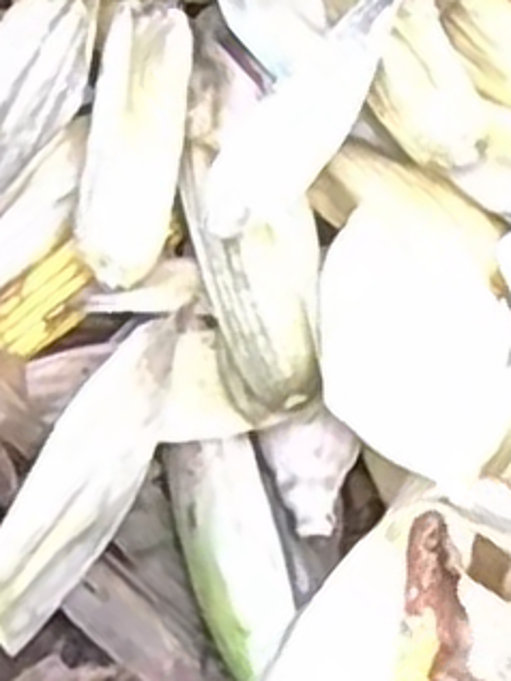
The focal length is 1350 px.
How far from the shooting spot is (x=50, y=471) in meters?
0.783

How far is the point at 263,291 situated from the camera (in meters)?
0.829

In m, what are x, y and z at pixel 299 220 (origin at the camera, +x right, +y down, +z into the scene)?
(0.027, -0.075, 0.832)

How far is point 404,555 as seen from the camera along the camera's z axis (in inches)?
14.32

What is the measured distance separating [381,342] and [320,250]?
6.9 centimetres

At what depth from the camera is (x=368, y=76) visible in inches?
32.69

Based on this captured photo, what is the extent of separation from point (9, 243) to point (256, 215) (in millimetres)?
163

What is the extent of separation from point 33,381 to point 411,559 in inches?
19.17

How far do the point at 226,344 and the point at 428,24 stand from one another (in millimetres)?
241

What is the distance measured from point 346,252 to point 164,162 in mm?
130

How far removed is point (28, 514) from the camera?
2.551 ft

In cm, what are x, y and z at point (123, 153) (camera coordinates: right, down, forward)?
(-8.3, -11.8, 84.8)

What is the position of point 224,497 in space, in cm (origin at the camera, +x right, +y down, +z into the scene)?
(-1.9, 9.5, 84.3)

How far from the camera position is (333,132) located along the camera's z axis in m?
0.833

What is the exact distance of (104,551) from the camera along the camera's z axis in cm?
82.8

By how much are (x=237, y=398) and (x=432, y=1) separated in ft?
0.942

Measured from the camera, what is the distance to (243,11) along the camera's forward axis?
0.881m

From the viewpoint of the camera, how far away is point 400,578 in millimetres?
365
